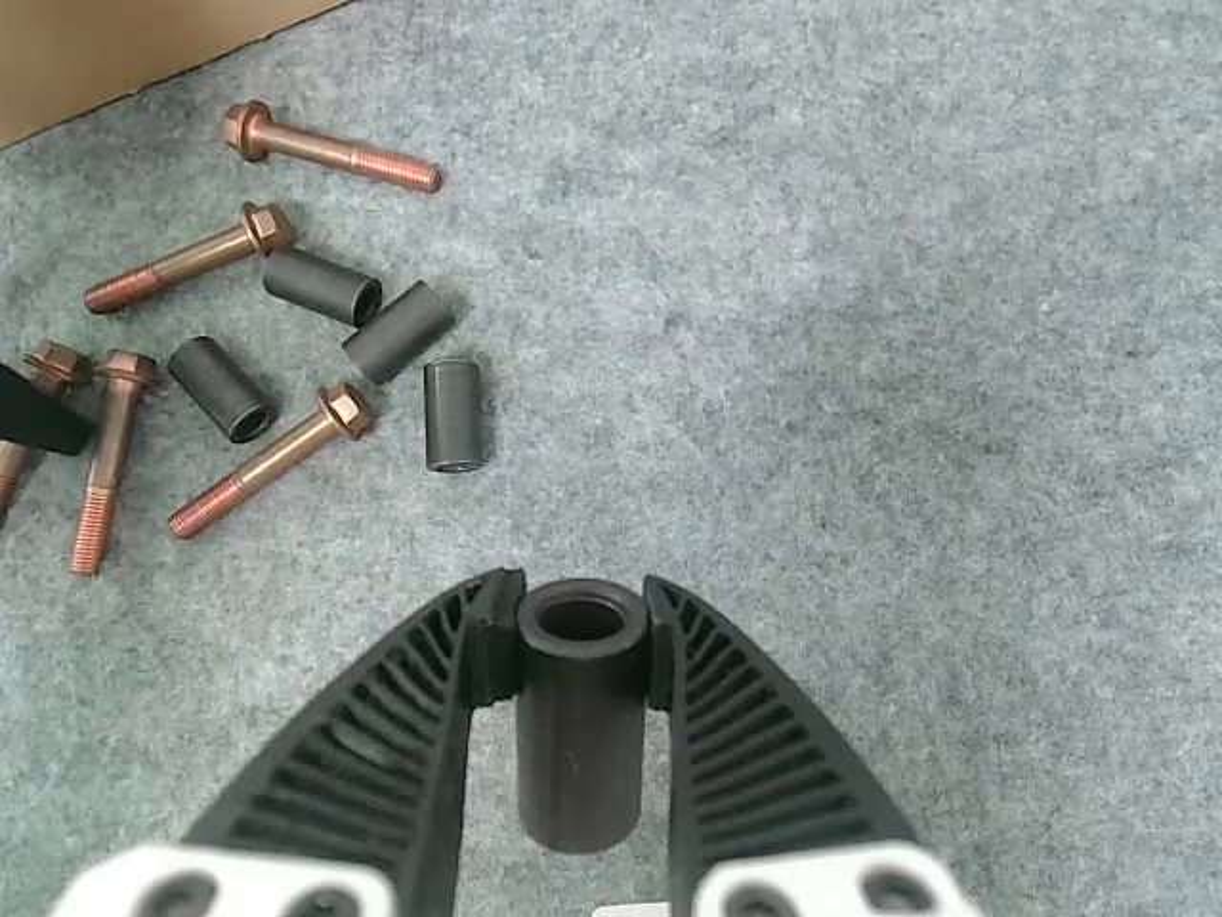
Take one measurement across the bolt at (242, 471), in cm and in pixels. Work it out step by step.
Real size ~ 7.5 cm
Edges: (174, 512), (363, 400)
Apparent size = sqrt((363 - 174)**2 + (512 - 400)**2) = 220 px
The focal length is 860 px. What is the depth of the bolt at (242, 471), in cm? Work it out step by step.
Distance = focal length * real size / apparent size = 860 * 7.5 / 220 = 29.3 cm
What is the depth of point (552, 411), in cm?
28.7
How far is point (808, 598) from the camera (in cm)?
27.1
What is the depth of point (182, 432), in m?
0.294
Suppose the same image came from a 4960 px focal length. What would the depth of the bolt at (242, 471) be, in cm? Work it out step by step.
Distance = focal length * real size / apparent size = 4960 * 7.5 / 220 = 169.1 cm
